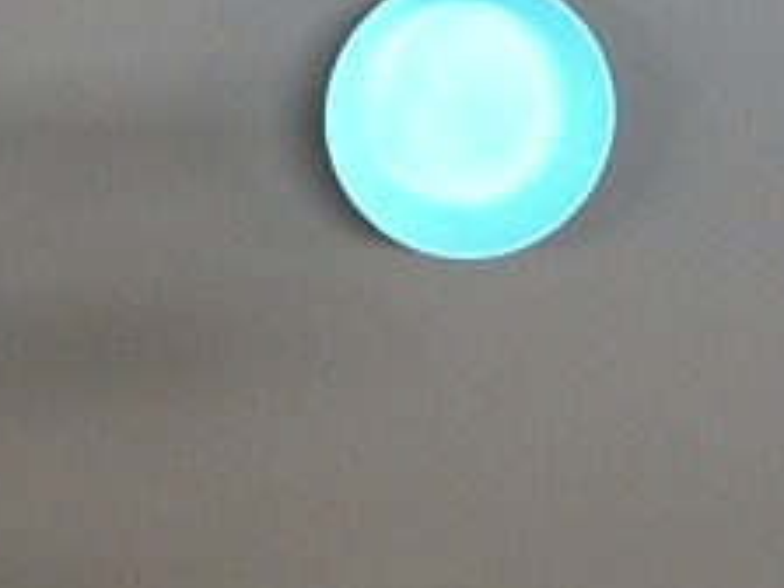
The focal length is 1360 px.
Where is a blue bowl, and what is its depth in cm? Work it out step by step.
Location: (470, 89)
Edge pixels: (327, 115), (614, 115)
Size in the image = 614 − 327 = 287 px
Real size ≈ 12.2 cm
Depth = focal length × real size ÷ size in the image = 1360 × 12.2 ÷ 287 = 57.8 cm
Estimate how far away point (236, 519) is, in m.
0.65
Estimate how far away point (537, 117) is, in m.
0.60
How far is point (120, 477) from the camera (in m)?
0.64
